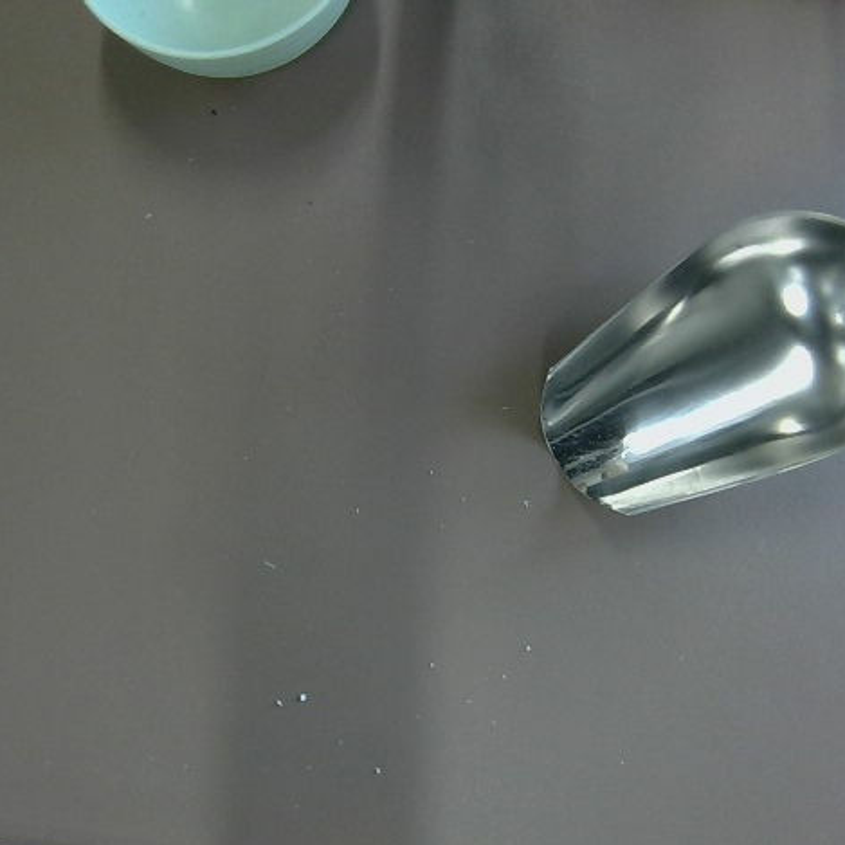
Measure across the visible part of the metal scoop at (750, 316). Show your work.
Actual size ≈ 9.7 cm
Endpoints: (723, 235), (800, 464)
Size in the image = sqrt((800 - 723)^2 + (464 - 235)^2) = 242 px
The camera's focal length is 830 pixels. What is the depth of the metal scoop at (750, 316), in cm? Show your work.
Distance from the camera = focal length * actual size / size in the image = 830 * 9.7 / 242 = 33.3 cm
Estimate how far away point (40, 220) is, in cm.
40.1
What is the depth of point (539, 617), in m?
0.361
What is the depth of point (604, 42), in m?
0.379
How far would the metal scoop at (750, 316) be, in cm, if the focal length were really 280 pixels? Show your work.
Distance from the camera = focal length * actual size / size in the image = 280 * 9.7 / 242 = 11.2 cm
